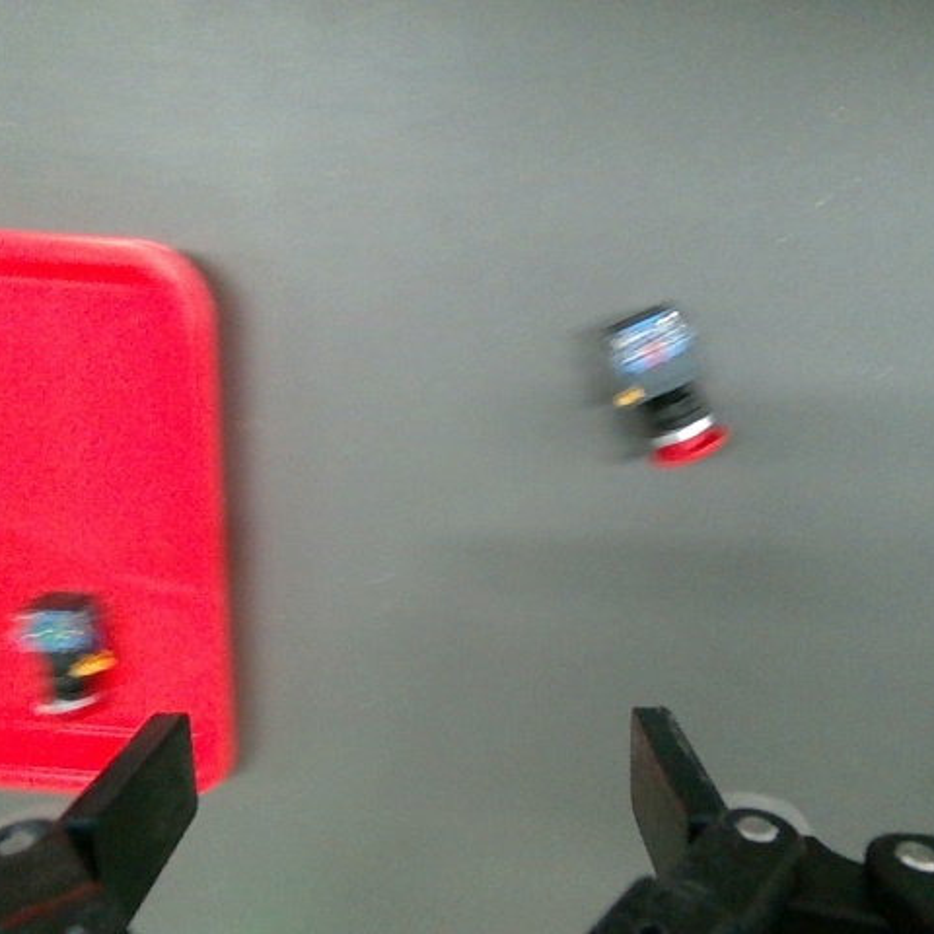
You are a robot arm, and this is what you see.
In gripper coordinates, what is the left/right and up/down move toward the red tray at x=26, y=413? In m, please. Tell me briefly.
It's 0.231 m to the left and 0.074 m up.
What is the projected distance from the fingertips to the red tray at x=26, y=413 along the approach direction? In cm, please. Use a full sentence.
The remaining forward travel before the fingers are even with the red tray at x=26, y=413 is 25.6 cm.
